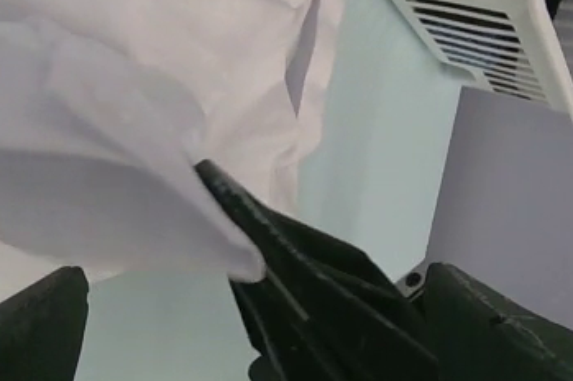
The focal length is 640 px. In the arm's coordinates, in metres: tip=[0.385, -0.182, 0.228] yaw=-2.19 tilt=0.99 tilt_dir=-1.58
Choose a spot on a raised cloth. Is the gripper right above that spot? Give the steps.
Raised cloth: pixel (40, 143)
Going straight down, the gripper lands at: (168, 233)
Offset right in the image ≈ -0.020 m
Offset up in the image ≈ 0.024 m
Image right, in the arm's axes = (cos(yaw), sin(yaw)) = (cos(-2.19), sin(-2.19)) = (-0.580, -0.814)
Image up, in the arm's axes = (-sin(yaw), cos(yaw)) = (0.814, -0.580)
Move = offset right * image right + offset up * image up = -0.020 * (-0.580, -0.814) + 0.024 * (0.814, -0.580) = (0.031, 0.002) m
New position = tip + move = (0.385, -0.182) + (0.031, 0.002) = (0.416, -0.180) m
Length of the move = sqrt(0.031^2 + 0.002^2) = 0.031 m
Lined up (within 0.02 m)? 0.031 >= 0.02, so no
